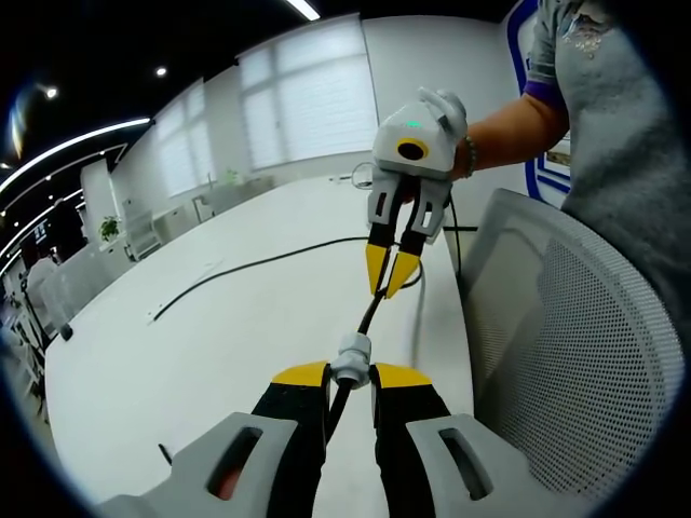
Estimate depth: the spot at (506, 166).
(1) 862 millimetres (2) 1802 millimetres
2

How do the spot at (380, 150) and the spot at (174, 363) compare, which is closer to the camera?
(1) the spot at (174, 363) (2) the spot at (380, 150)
2

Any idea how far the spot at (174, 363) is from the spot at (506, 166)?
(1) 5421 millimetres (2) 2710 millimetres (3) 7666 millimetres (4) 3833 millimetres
2

